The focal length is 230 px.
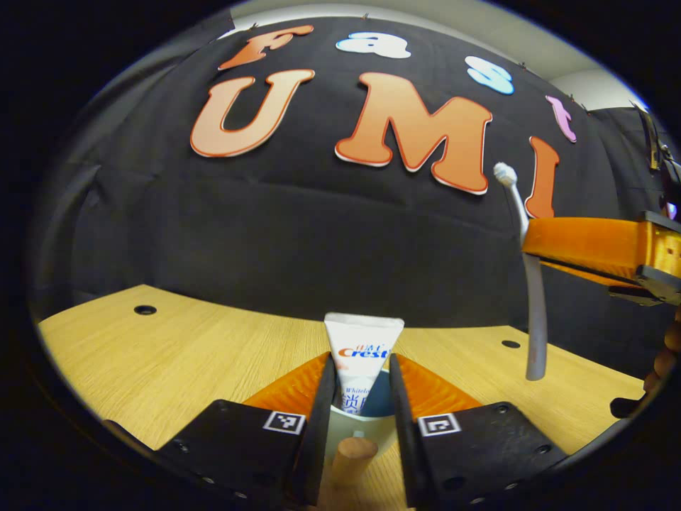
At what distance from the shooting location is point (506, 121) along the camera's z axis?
428 millimetres

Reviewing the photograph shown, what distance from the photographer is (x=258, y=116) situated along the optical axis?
42.1 centimetres

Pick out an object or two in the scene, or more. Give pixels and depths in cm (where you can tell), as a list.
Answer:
- cup (360, 424)
- wooden knob (353, 454)
- toothpaste (362, 355): 12.8 cm

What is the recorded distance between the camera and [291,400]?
0.084 m

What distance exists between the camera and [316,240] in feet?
1.588

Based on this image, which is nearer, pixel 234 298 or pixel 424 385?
pixel 424 385

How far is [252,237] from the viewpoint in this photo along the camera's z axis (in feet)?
1.567

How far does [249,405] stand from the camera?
0.225ft

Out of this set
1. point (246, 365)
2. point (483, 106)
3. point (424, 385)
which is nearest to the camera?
point (424, 385)

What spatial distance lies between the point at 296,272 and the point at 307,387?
0.409 m

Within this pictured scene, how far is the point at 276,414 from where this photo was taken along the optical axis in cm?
6.5

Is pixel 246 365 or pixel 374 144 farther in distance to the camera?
pixel 374 144

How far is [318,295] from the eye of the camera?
20.13 inches

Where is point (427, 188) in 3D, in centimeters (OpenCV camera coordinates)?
(19.4, -17.5, 46.8)

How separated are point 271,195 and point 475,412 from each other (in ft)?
1.647

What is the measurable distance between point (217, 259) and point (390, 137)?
0.511m

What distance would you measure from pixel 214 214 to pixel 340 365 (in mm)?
484

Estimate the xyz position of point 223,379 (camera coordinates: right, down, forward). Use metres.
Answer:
(-0.178, 0.204, 0.256)
